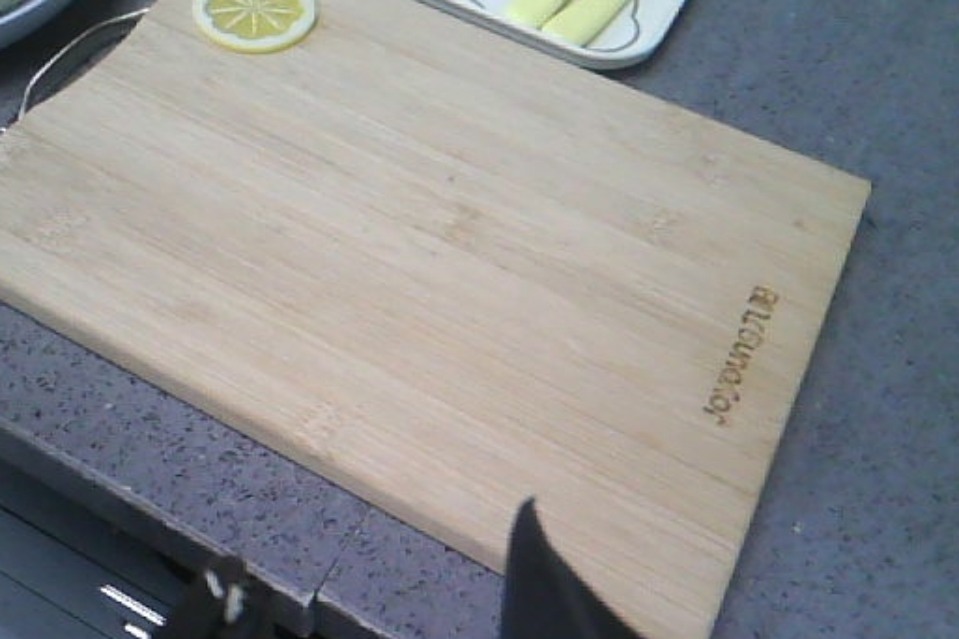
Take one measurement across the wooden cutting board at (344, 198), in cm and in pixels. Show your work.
Real size ≈ 32.3 cm
Edges: (94, 66), (782, 429)
Size in pixels = sqrt((782 - 94)^2 + (429 - 66)^2) = 778 px
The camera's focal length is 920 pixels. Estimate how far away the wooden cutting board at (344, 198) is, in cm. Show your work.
Distance from the camera = focal length * real size / size in pixels = 920 * 32.3 / 778 = 38.2 cm
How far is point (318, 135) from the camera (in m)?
0.401
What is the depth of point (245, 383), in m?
0.333
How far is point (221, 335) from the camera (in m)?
0.343
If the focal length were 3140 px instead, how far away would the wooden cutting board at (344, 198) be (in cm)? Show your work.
Distance from the camera = focal length * real size / size in pixels = 3140 * 32.3 / 778 = 130.4 cm
